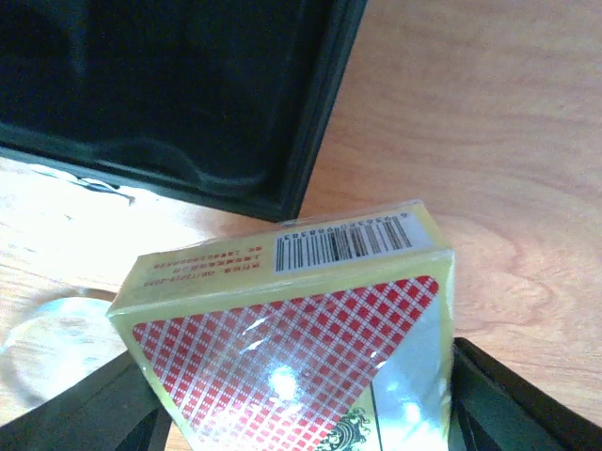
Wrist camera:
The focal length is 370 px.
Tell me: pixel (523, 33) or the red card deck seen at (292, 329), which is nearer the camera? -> the red card deck seen at (292, 329)
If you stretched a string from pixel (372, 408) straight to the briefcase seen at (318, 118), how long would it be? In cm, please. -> 6.3 cm
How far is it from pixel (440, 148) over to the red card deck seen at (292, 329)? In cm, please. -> 7.8 cm
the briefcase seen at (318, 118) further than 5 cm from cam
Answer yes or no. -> yes
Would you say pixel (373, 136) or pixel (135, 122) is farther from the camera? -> pixel (373, 136)
